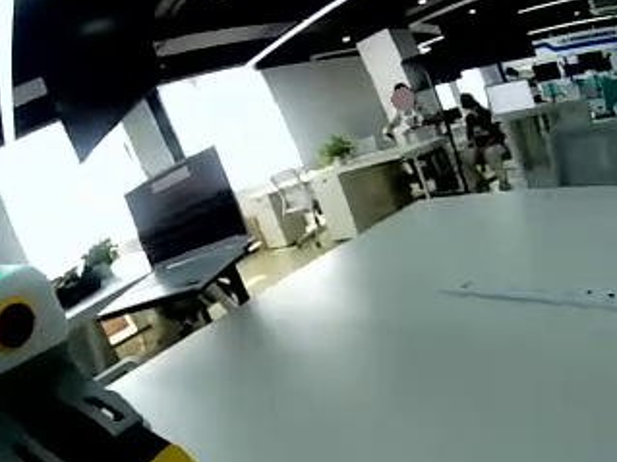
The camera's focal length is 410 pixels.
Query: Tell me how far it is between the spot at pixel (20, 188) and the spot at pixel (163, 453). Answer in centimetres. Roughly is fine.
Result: 438 cm
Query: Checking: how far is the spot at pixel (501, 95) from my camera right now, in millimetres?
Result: 2598 mm
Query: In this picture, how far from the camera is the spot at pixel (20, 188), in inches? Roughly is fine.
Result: 136 in
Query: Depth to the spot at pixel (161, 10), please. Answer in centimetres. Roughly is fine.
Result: 353 cm
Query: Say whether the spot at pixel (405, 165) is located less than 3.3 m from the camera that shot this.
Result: no
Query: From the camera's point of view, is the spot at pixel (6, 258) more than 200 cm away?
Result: yes
